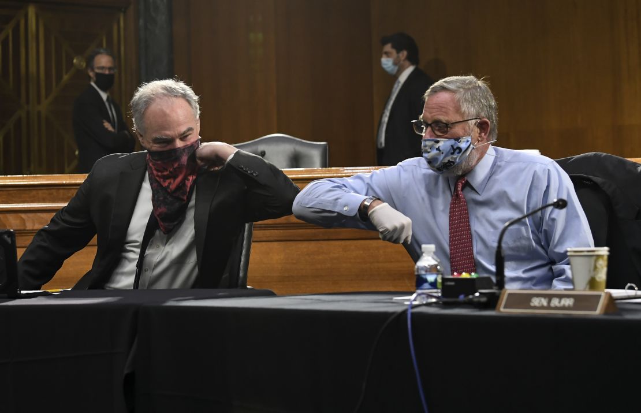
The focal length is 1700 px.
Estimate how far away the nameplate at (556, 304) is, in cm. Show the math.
Edge pixels: (498, 301), (614, 303)
Real size parallel to the image plane ≈ 25.9 cm
Size in the image = sqrt((614 - 498)^2 + (303 - 301)^2) = 116 px
Distance = focal length * real size / size in the image = 1700 * 25.9 / 116 = 379.6 cm
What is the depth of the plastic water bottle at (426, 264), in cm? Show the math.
Edge pixels: (426, 244), (429, 290)
Real size parallel to the image plane ≈ 11.8 cm
Size in the image = sqrt((429 - 426)^2 + (290 - 244)^2) = 46 px
Distance = focal length * real size / size in the image = 1700 * 11.8 / 46 = 436.1 cm
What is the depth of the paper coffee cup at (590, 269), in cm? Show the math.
Edge pixels: (587, 247), (587, 290)
Real size parallel to the image plane ≈ 10.4 cm
Size in the image = 290 - 247 = 43 px
Distance = focal length * real size / size in the image = 1700 * 10.4 / 43 = 411.2 cm
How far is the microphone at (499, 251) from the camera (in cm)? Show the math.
Edge pixels: (565, 199), (497, 288)
Real size parallel to the image plane ≈ 26.9 cm
Size in the image = sqrt((565 - 497)^2 + (288 - 199)^2) = 112 px
Distance = focal length * real size / size in the image = 1700 * 26.9 / 112 = 408.3 cm
